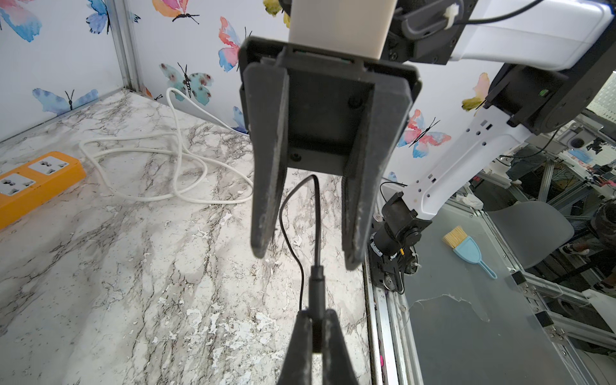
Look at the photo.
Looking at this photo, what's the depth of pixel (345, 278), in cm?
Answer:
Around 45.2 centimeters.
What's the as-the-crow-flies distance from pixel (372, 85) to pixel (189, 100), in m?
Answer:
Around 0.677 meters.
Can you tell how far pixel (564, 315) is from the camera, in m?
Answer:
Around 0.623 meters.
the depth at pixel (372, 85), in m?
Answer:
Around 0.097 meters.
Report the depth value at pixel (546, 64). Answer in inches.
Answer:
Around 9.3 inches.
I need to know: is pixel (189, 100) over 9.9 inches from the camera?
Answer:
Yes.
